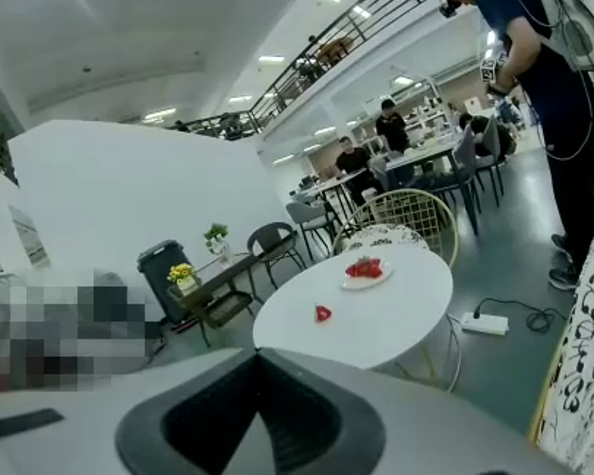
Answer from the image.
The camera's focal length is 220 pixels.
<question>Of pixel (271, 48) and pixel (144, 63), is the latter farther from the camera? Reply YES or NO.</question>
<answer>NO</answer>
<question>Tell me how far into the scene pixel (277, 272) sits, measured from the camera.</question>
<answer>10 feet</answer>
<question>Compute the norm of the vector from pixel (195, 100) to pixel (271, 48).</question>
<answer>11 feet</answer>
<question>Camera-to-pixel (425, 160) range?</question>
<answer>6 feet</answer>
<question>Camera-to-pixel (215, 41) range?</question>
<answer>15 feet</answer>
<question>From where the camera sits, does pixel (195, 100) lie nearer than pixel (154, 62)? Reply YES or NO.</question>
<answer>NO</answer>
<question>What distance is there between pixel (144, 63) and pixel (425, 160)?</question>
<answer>23 feet</answer>
